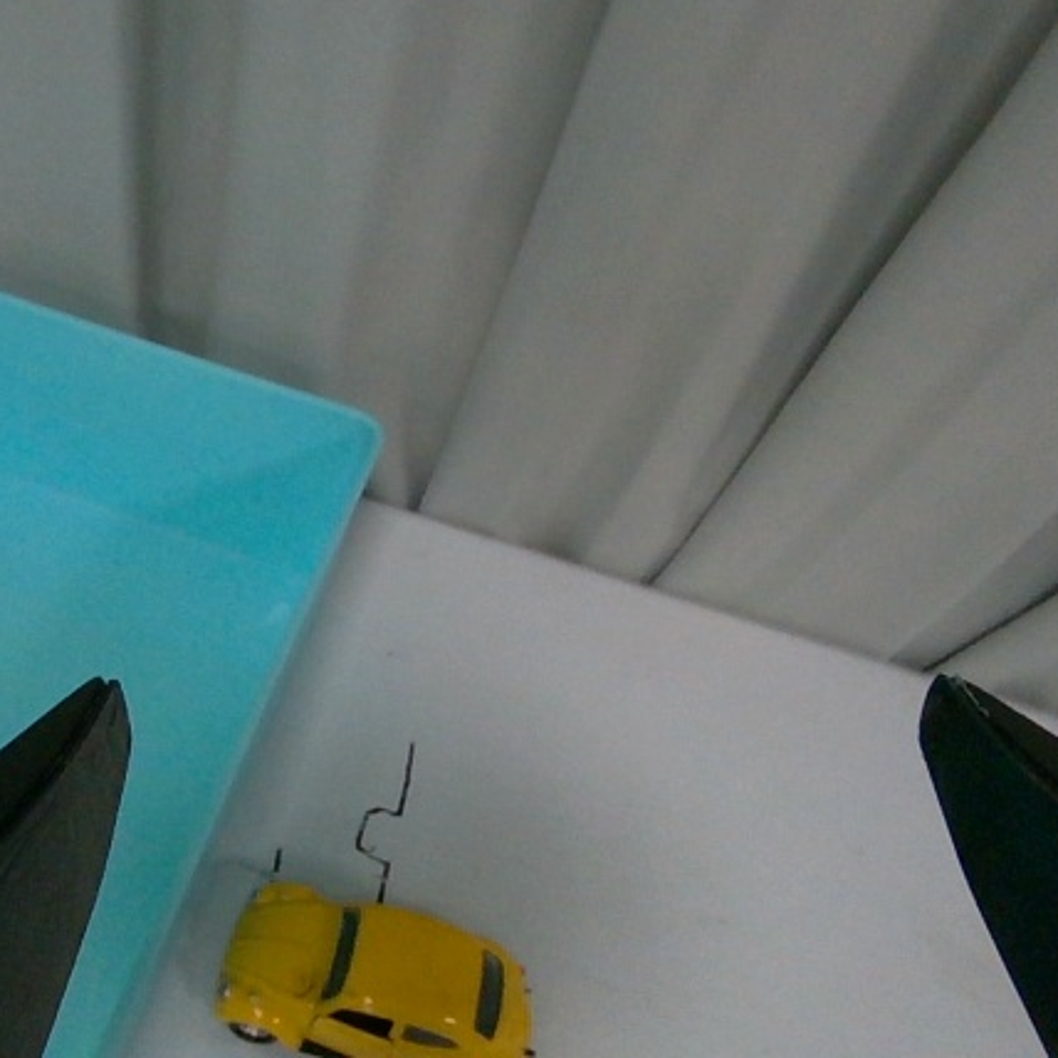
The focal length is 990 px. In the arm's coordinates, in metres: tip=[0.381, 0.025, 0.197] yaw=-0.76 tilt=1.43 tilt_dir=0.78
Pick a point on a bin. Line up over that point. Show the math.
Bin: at (129, 354)
Where the gripper would land: below the image
Gap right in the image ≈ -0.091 m
Gap up in the image ≈ 0.280 m
Image right, in the arm's axes = (cos(yaw), sin(yaw)) = (cos(-0.76), sin(-0.76)) = (0.725, -0.689)
Image up, in the arm's axes = (-sin(yaw), cos(yaw)) = (0.689, 0.725)
Move = gap right × image right + gap up × image up = -0.091 × (0.725, -0.689) + 0.280 × (0.689, 0.725) = (0.127, 0.266) m
Goal = tip + move = (0.381, 0.025) + (0.127, 0.266) = (0.508, 0.291) m
Distance to move = √(0.127² + 0.266²) = 0.295 m
Lined up already (within 0.02 m)? 0.295 ≥ 0.02, so no
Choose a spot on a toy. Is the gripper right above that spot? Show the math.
Toy: at (379, 987)
Where the gripper would land: below the image
Gap right in the image ≈ 0.038 m
Gap up in the image ≈ 0.078 m
Image right, in the arm's axes = (cos(yaw), sin(yaw)) = (cos(-0.76), sin(-0.76)) = (0.725, -0.689)
Image up, in the arm's axes = (-sin(yaw), cos(yaw)) = (0.689, 0.725)
Move = gap right × image right + gap up × image up = 0.038 × (0.725, -0.689) + 0.078 × (0.689, 0.725) = (0.081, 0.030) m
Goal = tip + move = (0.381, 0.025) + (0.081, 0.030) = (0.462, 0.055) m
Distance to move = √(0.081² + 0.030²) = 0.086 m
Lined up (within 0.02 m)? 0.086 ≥ 0.02, so no
